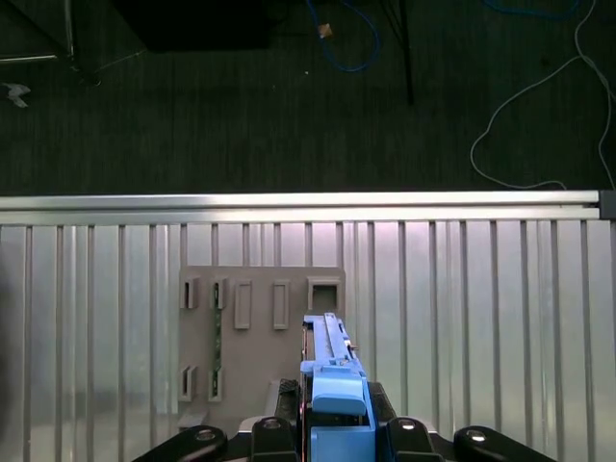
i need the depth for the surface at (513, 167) Roughly 132 cm
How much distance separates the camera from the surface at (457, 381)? Roughly 48 cm
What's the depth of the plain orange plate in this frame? I don't see the plain orange plate anywhere in the frame.
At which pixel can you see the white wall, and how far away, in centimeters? I don't see any white wall in this image.
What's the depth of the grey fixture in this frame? Roughly 47 cm
